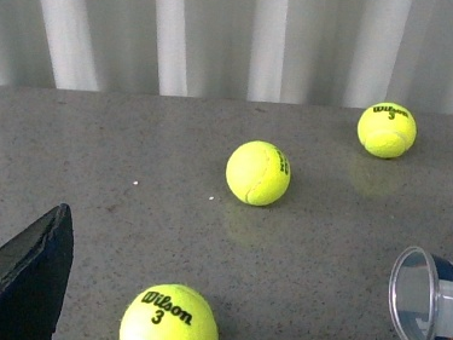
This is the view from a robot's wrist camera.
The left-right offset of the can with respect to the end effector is 14 cm to the right.
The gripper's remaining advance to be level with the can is 14 cm.
